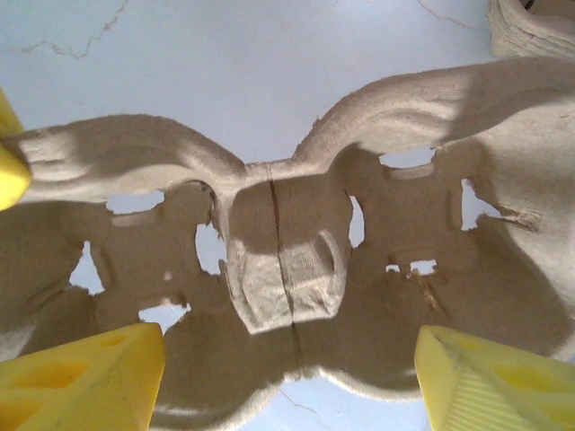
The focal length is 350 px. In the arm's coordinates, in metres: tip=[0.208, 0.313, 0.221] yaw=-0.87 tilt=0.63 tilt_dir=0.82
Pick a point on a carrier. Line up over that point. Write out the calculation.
Carrier: at (287, 233)
Going straight down, the gripper lands at: (296, 327)
Gap right in the picture ≈ -0.001 m
Gap up in the picture ≈ 0.030 m
Picture right, in the arm's axes = (cos(yaw), sin(yaw)) = (cos(-0.87), sin(-0.87)) = (0.645, -0.764)
Picture up, in the arm's axes = (-sin(yaw), cos(yaw)) = (0.764, 0.645)
Move = gap right · picture right + gap up · picture up = -0.001 · (0.645, -0.764) + 0.030 · (0.764, 0.645) = (0.022, 0.020) m
Target = tip + move = (0.208, 0.313) + (0.022, 0.020) = (0.230, 0.333) m
Distance to move = √(0.022² + 0.020²) = 0.030 m
Lined up before the move (within 0.02 m)? 0.030 ≥ 0.02, so no
